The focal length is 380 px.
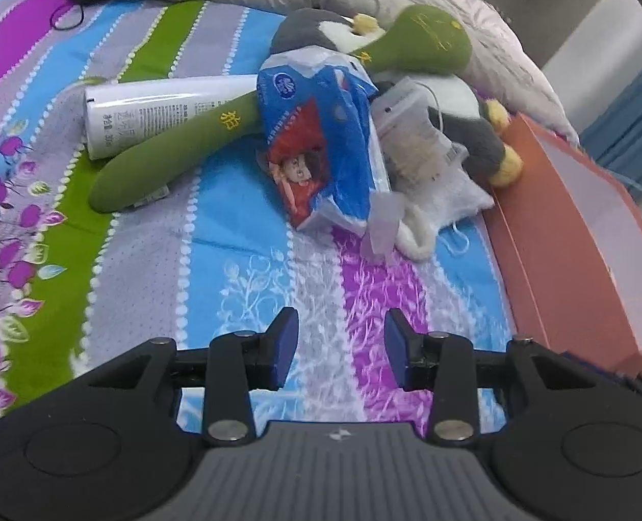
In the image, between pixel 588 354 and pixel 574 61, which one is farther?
pixel 574 61

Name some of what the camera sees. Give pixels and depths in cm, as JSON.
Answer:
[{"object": "blue tissue pack", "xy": [323, 138], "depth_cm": 29.5}, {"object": "white tube", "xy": [158, 112], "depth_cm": 26.0}, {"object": "open orange box", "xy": [587, 266], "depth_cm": 29.2}, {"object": "long green plush mallet", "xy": [179, 148], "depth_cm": 26.2}, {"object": "striped bedspread", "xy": [260, 273], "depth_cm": 27.3}]

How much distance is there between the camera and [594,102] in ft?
5.84

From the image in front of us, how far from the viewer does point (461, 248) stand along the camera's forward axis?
390 millimetres

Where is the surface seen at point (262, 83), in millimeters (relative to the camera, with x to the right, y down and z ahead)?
(-46, -135, 271)

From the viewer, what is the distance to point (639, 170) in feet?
5.49

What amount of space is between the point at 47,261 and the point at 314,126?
22.1 cm

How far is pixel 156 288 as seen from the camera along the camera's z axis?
23.0cm

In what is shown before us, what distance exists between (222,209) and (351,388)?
0.16 m

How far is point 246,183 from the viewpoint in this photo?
12.26 inches

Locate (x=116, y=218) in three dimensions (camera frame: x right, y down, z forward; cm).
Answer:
(-14.9, -2.7, 24.8)

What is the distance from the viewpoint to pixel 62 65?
0.909 ft

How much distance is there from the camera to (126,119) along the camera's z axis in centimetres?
24.6

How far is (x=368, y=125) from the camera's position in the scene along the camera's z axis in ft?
0.95

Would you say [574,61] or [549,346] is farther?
[574,61]

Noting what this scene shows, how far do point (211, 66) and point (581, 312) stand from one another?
1.486 ft

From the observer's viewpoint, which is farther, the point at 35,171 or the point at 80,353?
the point at 35,171

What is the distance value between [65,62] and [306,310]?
33.8 cm
